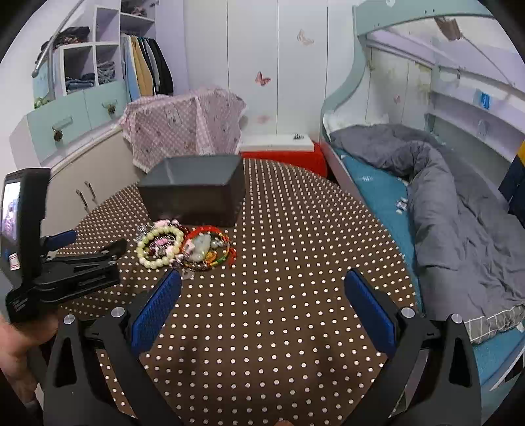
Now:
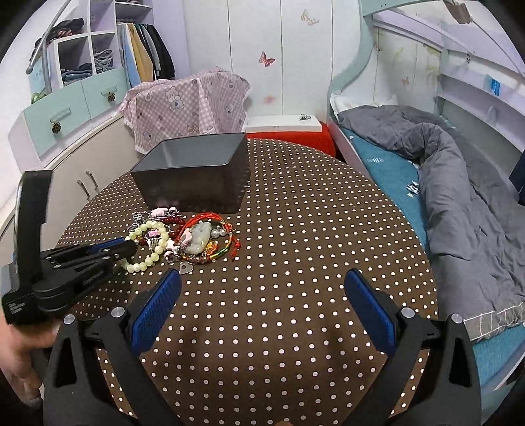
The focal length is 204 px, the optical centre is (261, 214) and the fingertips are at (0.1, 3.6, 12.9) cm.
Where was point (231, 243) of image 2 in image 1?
[229, 253]
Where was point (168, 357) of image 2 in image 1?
[170, 363]
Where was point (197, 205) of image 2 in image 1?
[197, 219]
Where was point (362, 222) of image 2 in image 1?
[349, 241]
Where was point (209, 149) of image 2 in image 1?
[209, 169]
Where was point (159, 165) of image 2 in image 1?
[162, 182]
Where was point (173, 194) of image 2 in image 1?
[176, 208]
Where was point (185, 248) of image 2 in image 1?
[188, 256]
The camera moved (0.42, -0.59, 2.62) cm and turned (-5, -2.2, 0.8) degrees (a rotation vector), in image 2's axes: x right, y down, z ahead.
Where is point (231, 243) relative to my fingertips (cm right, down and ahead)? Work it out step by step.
Same point in image 1: (229, 253)
Lens distortion: small
Without the rotation = (229, 253) rotated by (5, 2.2, -0.8) degrees = (238, 235)
Shift in y = 235 - 243 = -8 px, too small to triangulate
Depth ~ 21.3 cm
Right of the camera = (x - centre x) * depth / focal length = (231 - 261) * 21.3 / 204 = -3.1 cm
Down from the camera = (y - centre y) * depth / focal length = (243 - 214) * 21.3 / 204 = 3.0 cm
From the fingertips = (right, down, depth) - fingertips = (-3.1, 3.0, 21.3) - (0.1, 3.6, 12.9) = (-3.2, -0.6, 8.4) cm
Is that point where the fingertips would close? no
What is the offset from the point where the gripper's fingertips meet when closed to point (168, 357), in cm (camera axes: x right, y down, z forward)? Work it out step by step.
Same point in image 1: (170, 363)
Lens distortion: too large to triangulate
Depth ~ 12.4 cm
Right of the camera ~ -7.7 cm
Down from the camera ~ 11.9 cm
From the fingertips = (right, down, depth) - fingertips = (-7.7, 11.9, 12.4) - (0.1, 3.6, 12.9) = (-7.8, 8.3, -0.5) cm
Is that point where the fingertips would close? no
